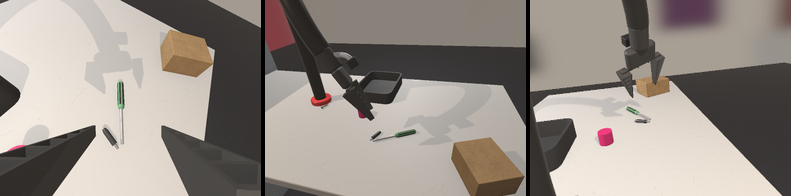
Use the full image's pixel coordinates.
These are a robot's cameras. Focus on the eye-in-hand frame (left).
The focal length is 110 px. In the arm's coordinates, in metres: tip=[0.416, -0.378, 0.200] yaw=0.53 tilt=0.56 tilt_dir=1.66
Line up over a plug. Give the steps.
Plug: pixel (110, 137)
Going straight down, the gripper lands at: (117, 139)
Offset right in the picture: about -0.016 m
Offset up in the picture: about 0.002 m
Picture right, in the arm's axes = (cos(yaw), sin(yaw)) = (cos(0.53), sin(0.53)) = (0.863, 0.506)
Picture up, in the arm's axes = (-sin(yaw), cos(yaw)) = (-0.506, 0.863)
Move = offset right * picture right + offset up * picture up = -0.016 * (0.863, 0.506) + 0.002 * (-0.506, 0.863) = (-0.015, -0.006) m
Goal = tip + move = (0.416, -0.378) + (-0.015, -0.006) = (0.401, -0.384) m
Distance to move = sqrt((-0.015)^2 + (-0.006)^2) = 0.016 m
Lined up before the move (within 0.02 m)? 0.016 < 0.02, so yes
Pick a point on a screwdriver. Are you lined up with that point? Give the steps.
Screwdriver: pixel (121, 108)
Going straight down, the gripper lands at: (117, 139)
Offset right in the picture: about 0.002 m
Offset up in the picture: about 0.067 m
Picture right, in the arm's axes = (cos(yaw), sin(yaw)) = (cos(0.53), sin(0.53)) = (0.863, 0.506)
Picture up, in the arm's axes = (-sin(yaw), cos(yaw)) = (-0.506, 0.863)
Move = offset right * picture right + offset up * picture up = 0.002 * (0.863, 0.506) + 0.067 * (-0.506, 0.863) = (-0.032, 0.059) m
Goal = tip + move = (0.416, -0.378) + (-0.032, 0.059) = (0.384, -0.319) m
Distance to move = sqrt((-0.032)^2 + 0.059^2) = 0.067 m
Lined up (within 0.02 m)? 0.067 >= 0.02, so no
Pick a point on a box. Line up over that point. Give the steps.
Box: pixel (184, 54)
Going straight down, the gripper lands at: (117, 139)
Offset right in the picture: about 0.160 m
Offset up in the picture: about 0.218 m
Picture right, in the arm's axes = (cos(yaw), sin(yaw)) = (cos(0.53), sin(0.53)) = (0.863, 0.506)
Picture up, in the arm's axes = (-sin(yaw), cos(yaw)) = (-0.506, 0.863)
Move = offset right * picture right + offset up * picture up = 0.160 * (0.863, 0.506) + 0.218 * (-0.506, 0.863) = (0.028, 0.269) m
Goal = tip + move = (0.416, -0.378) + (0.028, 0.269) = (0.444, -0.109) m
Distance to move = sqrt(0.028^2 + 0.269^2) = 0.270 m
Lined up before the move (within 0.02 m)? 0.270 >= 0.02, so no
